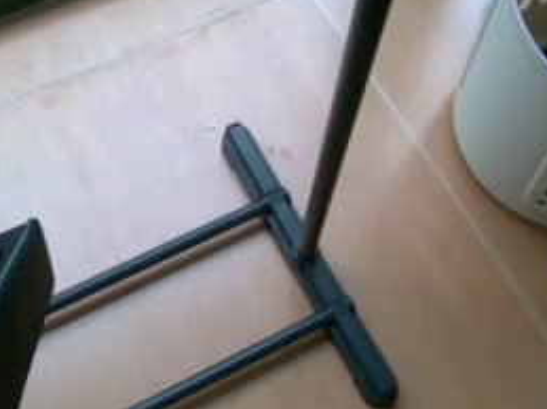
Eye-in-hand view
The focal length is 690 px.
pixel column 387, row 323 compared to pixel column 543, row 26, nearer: Pixel column 387, row 323
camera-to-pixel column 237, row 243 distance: 0.858 meters
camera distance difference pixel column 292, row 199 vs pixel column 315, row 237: 0.127 meters
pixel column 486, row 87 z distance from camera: 0.796 meters
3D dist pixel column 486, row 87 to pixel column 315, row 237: 0.258 meters
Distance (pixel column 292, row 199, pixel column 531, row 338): 0.341 meters
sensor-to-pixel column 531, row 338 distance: 0.831 meters
